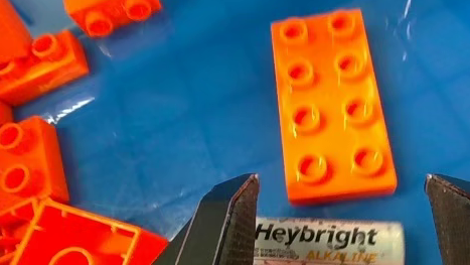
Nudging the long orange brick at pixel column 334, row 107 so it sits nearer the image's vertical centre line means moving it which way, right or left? Left.
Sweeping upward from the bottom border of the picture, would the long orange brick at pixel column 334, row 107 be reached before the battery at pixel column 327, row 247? No.
